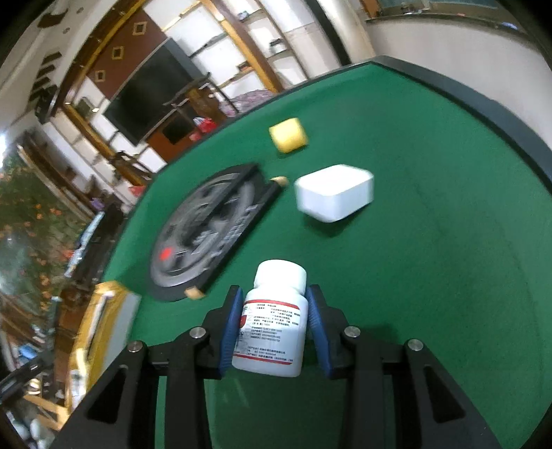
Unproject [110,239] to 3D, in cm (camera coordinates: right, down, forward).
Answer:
(-145.7, 11.3, 147.7)

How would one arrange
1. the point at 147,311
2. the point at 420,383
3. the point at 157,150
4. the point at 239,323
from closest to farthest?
the point at 420,383 → the point at 239,323 → the point at 147,311 → the point at 157,150

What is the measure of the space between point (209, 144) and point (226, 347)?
1.832 ft

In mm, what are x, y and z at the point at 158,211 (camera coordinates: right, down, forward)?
(-261, -31, 429)

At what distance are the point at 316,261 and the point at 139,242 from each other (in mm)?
395

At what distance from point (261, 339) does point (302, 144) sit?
9.26 inches

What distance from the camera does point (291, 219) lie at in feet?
0.64

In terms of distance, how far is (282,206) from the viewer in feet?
0.71

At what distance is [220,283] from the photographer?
0.627ft

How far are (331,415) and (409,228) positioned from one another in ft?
0.43

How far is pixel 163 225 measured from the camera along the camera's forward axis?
356 mm

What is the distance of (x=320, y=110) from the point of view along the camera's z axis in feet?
1.07

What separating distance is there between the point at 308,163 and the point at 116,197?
3500 millimetres

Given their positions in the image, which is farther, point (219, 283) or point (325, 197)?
point (219, 283)

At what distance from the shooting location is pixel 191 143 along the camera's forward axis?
2267 millimetres

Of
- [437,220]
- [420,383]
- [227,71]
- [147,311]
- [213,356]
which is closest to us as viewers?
[420,383]

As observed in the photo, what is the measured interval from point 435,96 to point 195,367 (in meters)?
0.37

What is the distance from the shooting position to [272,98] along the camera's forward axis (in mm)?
518

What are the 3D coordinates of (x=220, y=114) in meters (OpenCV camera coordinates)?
(-0.399, -0.804, 1.381)

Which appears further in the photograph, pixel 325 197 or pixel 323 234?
pixel 323 234

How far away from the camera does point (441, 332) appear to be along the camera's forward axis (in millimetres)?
80

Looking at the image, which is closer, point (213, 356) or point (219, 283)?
point (213, 356)

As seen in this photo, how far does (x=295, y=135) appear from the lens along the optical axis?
24.7 centimetres
